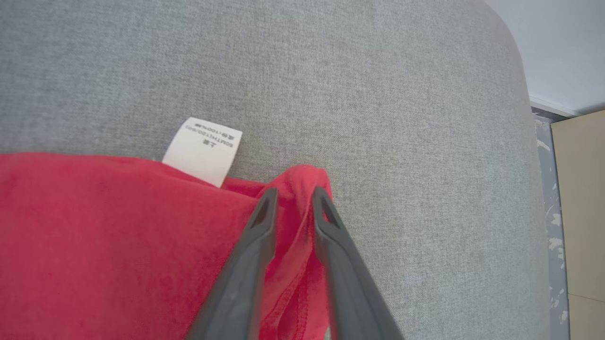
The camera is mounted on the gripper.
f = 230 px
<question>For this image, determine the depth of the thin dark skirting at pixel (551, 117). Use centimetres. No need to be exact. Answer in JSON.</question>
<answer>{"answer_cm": 74}</answer>
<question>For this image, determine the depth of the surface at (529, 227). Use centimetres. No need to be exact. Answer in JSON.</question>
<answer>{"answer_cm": 20}</answer>
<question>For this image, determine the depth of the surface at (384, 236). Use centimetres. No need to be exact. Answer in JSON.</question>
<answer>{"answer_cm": 14}</answer>
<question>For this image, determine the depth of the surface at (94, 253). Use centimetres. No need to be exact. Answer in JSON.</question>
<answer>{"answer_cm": 9}</answer>
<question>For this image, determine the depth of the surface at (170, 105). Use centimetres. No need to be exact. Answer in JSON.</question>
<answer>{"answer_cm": 11}</answer>
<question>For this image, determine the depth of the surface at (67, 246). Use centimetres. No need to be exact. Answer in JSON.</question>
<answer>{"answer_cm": 9}</answer>
